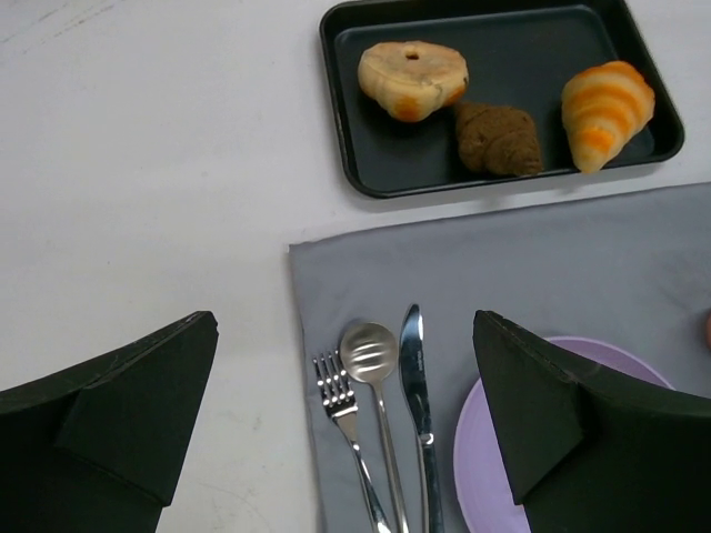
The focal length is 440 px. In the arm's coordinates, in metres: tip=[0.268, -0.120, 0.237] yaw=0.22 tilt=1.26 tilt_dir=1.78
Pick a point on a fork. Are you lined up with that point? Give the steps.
Fork: at (331, 378)
Where the gripper would land if lowered straight down: (345, 388)
Error right in the image ≈ -0.011 m
Error up in the image ≈ 0.009 m
Image right, in the arm's axes = (cos(yaw), sin(yaw)) = (cos(0.22), sin(0.22)) = (0.976, 0.218)
Image up, in the arm's axes = (-sin(yaw), cos(yaw)) = (-0.218, 0.976)
Move = error right × image right + error up × image up = -0.011 × (0.976, 0.218) + 0.009 × (-0.218, 0.976) = (-0.013, 0.006) m
Goal = tip + move = (0.268, -0.120) + (-0.013, 0.006) = (0.255, -0.114) m
Distance to move = √((-0.013)² + 0.006²) = 0.014 m
Lined up (within 0.02 m)? 0.014 < 0.02, so yes
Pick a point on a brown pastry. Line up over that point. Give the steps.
Brown pastry: at (497, 138)
Where the gripper would land if lowered straight down: (345, 388)
Error right in the image ≈ 0.131 m
Error up in the image ≈ 0.206 m
Image right, in the arm's axes = (cos(yaw), sin(yaw)) = (cos(0.22), sin(0.22)) = (0.976, 0.218)
Image up, in the arm's axes = (-sin(yaw), cos(yaw)) = (-0.218, 0.976)
Move = error right × image right + error up × image up = 0.131 × (0.976, 0.218) + 0.206 × (-0.218, 0.976) = (0.083, 0.230) m
Goal = tip + move = (0.268, -0.120) + (0.083, 0.230) = (0.351, 0.110) m
Distance to move = √(0.083² + 0.230²) = 0.245 m
Lined up before moving (within 0.02 m)? 0.245 ≥ 0.02, so no
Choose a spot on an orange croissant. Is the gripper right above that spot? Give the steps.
Orange croissant: at (608, 100)
Where the gripper would land if lowered straight down: (345, 388)
Error right in the image ≈ 0.238 m
Error up in the image ≈ 0.248 m
Image right, in the arm's axes = (cos(yaw), sin(yaw)) = (cos(0.22), sin(0.22)) = (0.976, 0.218)
Image up, in the arm's axes = (-sin(yaw), cos(yaw)) = (-0.218, 0.976)
Move = error right × image right + error up × image up = 0.238 × (0.976, 0.218) + 0.248 × (-0.218, 0.976) = (0.178, 0.294) m
Goal = tip + move = (0.268, -0.120) + (0.178, 0.294) = (0.446, 0.174) m
Distance to move = √(0.178² + 0.294²) = 0.344 m
Lined up (within 0.02 m)? 0.344 ≥ 0.02, so no
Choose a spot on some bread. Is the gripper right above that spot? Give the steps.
Bread: at (416, 78)
Where the gripper would land if lowered straight down: (345, 388)
Error right in the image ≈ 0.062 m
Error up in the image ≈ 0.269 m
Image right, in the arm's axes = (cos(yaw), sin(yaw)) = (cos(0.22), sin(0.22)) = (0.976, 0.218)
Image up, in the arm's axes = (-sin(yaw), cos(yaw)) = (-0.218, 0.976)
Move = error right × image right + error up × image up = 0.062 × (0.976, 0.218) + 0.269 × (-0.218, 0.976) = (0.002, 0.276) m
Goal = tip + move = (0.268, -0.120) + (0.002, 0.276) = (0.270, 0.156) m
Distance to move = √(0.002² + 0.276²) = 0.276 m
Lined up (within 0.02 m)? 0.276 ≥ 0.02, so no
